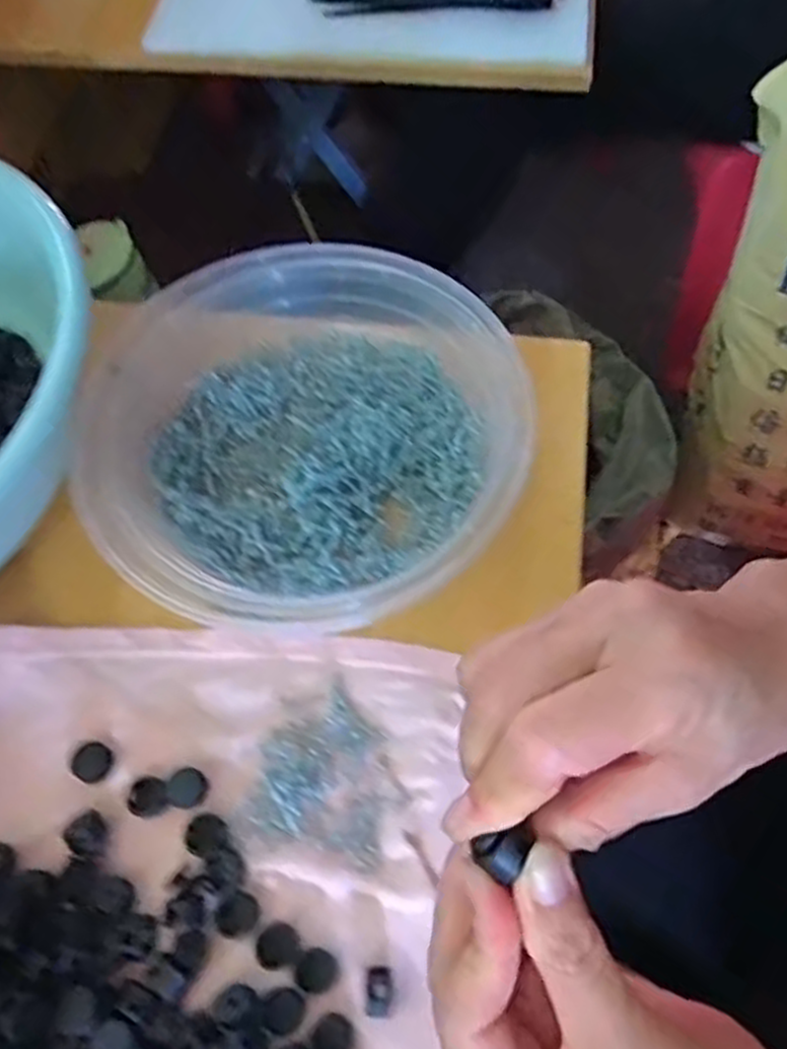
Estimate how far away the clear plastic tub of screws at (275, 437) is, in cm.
41.8
